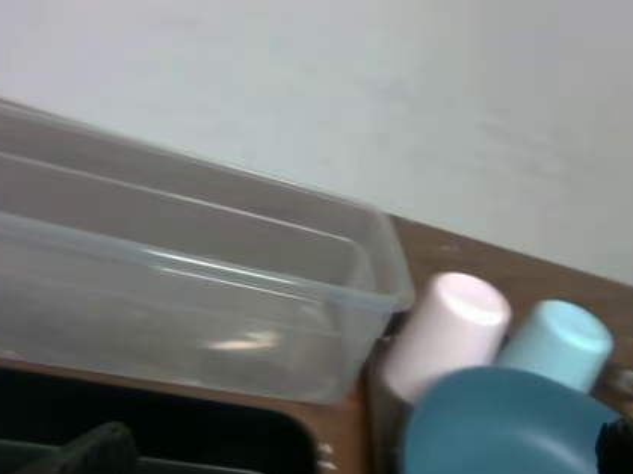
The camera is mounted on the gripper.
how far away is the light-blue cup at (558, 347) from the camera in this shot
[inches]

Roughly 13.6 in from the viewpoint.

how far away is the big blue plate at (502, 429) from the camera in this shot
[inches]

Roughly 13.5 in from the viewpoint.

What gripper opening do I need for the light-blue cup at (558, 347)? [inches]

Somewhere near 2.5 in.

